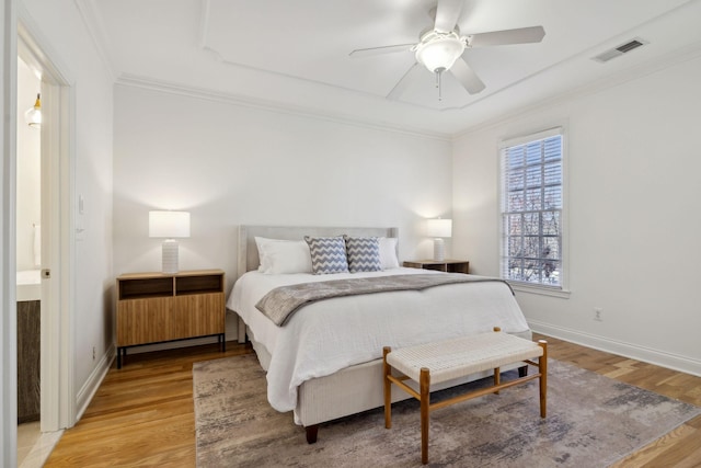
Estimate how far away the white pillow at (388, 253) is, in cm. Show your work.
Edges: (387, 237), (390, 269)
Physical size ≈ 37.8 cm
Size in the image = sqrt((390 - 387)^2 + (269 - 237)^2) = 32 px
Focal length ≈ 340 px
Depth = focal length * physical size / size in the image = 340 * 37.8 / 32 = 401.6 cm
